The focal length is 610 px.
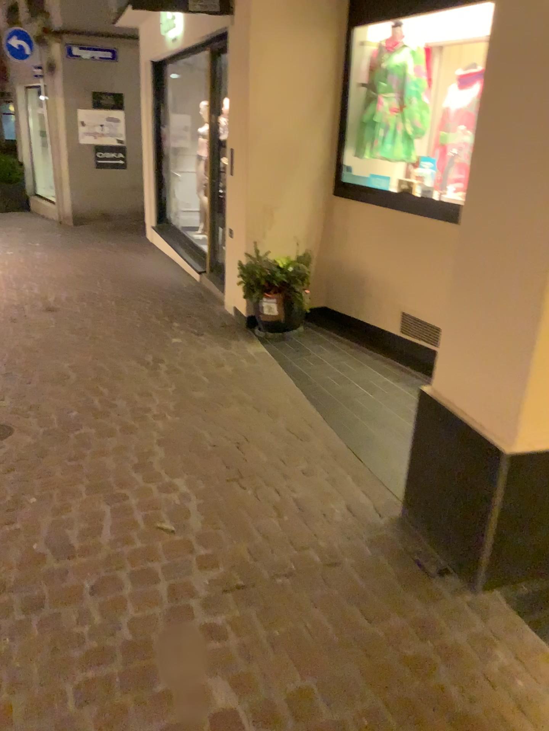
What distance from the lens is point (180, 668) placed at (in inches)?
64.7

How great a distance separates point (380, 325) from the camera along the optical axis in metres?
4.42

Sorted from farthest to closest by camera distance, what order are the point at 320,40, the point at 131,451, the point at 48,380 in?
1. the point at 320,40
2. the point at 48,380
3. the point at 131,451

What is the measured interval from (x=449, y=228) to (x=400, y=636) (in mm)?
2603

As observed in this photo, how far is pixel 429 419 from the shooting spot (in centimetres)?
209

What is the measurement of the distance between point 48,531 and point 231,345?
91.6 inches

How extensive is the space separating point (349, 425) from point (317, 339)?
148 centimetres

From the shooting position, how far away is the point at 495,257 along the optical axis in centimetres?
178

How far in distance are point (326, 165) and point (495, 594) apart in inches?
139

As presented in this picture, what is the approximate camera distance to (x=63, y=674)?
5.31 ft

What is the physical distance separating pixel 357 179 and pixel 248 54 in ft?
3.79

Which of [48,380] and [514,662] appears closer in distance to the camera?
[514,662]

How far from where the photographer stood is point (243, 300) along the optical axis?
15.3 feet

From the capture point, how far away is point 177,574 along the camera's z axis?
2.02 m

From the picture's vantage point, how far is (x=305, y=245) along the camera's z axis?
190 inches

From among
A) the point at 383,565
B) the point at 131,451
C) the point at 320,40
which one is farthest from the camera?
the point at 320,40

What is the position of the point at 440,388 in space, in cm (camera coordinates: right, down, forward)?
(56, 10, 204)

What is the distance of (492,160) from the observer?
1743mm

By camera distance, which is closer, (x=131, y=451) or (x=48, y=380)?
(x=131, y=451)

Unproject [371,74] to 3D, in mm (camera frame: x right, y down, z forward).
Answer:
(680, -1963, 4195)

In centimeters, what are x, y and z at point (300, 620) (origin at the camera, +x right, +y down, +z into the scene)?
(8, 79, 181)

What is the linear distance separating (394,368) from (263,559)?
2.10 metres

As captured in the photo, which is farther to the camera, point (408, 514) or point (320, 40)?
point (320, 40)
